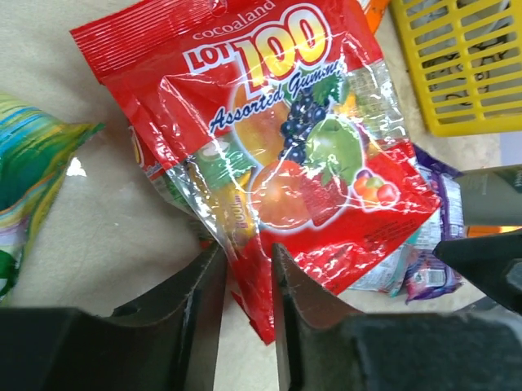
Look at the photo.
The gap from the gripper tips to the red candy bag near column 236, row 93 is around 2.8 inches.
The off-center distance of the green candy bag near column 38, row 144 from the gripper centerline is 3.5 inches to the left.
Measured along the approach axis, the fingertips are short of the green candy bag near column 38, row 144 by 1.0 inches.
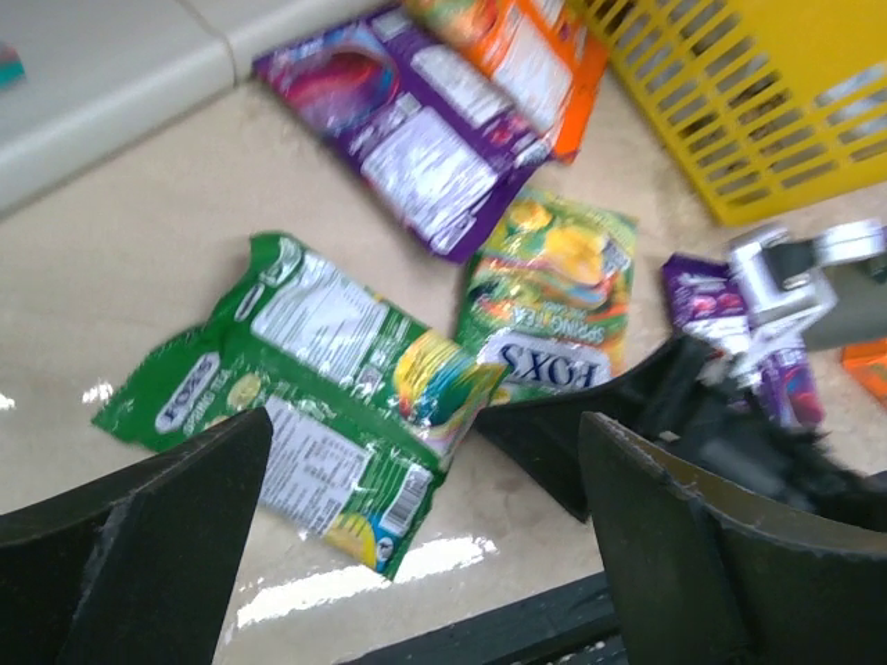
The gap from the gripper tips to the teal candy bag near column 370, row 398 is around 5.6 inches.
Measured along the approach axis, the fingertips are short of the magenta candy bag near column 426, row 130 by 9.0 inches.
